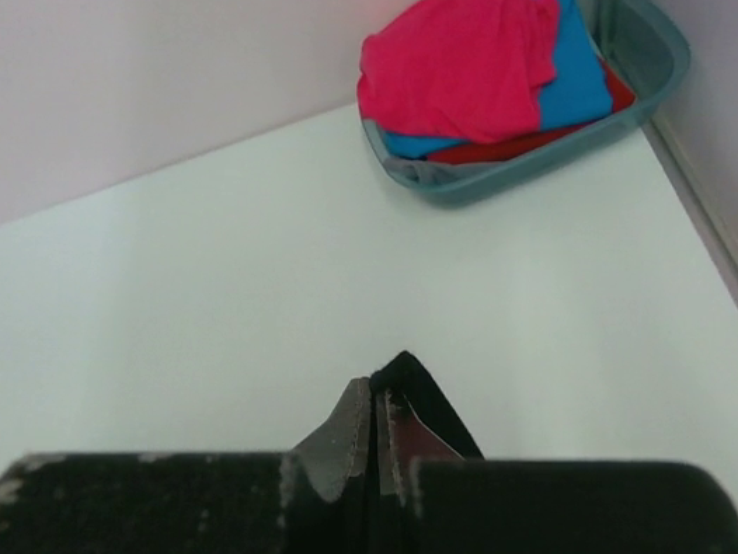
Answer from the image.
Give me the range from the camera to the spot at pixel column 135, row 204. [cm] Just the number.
79.5
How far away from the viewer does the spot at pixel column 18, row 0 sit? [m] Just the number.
0.651
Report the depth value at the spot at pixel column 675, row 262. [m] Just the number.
0.520
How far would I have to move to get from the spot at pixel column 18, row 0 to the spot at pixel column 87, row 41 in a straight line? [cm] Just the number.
7.7
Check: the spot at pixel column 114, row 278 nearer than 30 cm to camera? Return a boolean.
false
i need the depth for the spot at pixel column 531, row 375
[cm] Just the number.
52.4
